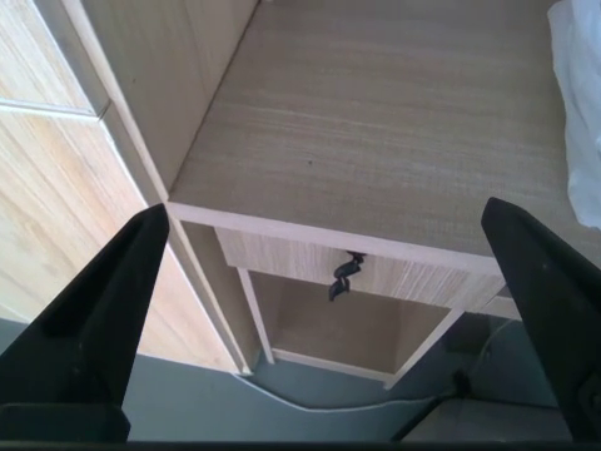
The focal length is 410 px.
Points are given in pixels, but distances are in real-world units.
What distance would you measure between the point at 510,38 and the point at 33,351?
56.6 cm

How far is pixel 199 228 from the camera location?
0.444 metres

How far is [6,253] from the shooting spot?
50.9 cm

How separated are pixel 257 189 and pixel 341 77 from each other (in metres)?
0.175

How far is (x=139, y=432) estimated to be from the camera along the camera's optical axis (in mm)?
917

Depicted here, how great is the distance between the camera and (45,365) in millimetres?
74

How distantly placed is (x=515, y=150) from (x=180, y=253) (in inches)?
13.81

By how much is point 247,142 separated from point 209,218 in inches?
3.39

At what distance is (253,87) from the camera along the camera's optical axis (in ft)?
1.452

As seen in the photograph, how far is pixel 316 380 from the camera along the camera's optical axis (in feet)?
3.137

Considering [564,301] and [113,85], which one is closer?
[564,301]

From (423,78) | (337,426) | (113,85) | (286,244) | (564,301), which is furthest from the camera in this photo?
(337,426)

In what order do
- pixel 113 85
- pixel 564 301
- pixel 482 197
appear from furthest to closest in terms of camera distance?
pixel 482 197
pixel 113 85
pixel 564 301

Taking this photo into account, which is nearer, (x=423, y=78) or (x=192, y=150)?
(x=192, y=150)

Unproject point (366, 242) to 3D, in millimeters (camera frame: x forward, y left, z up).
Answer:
(349, -55, -15)

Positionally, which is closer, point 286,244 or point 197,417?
point 286,244

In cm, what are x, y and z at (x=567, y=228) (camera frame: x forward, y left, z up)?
(34.9, -22.3, -0.3)

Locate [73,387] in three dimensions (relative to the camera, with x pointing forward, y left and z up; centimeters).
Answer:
(7.5, 4.3, -3.1)

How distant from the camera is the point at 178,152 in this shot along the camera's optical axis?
37.2 centimetres

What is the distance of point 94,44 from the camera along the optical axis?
0.240 meters

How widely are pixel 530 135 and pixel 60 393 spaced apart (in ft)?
1.457

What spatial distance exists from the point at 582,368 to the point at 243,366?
2.884ft

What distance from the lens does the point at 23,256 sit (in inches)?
19.95
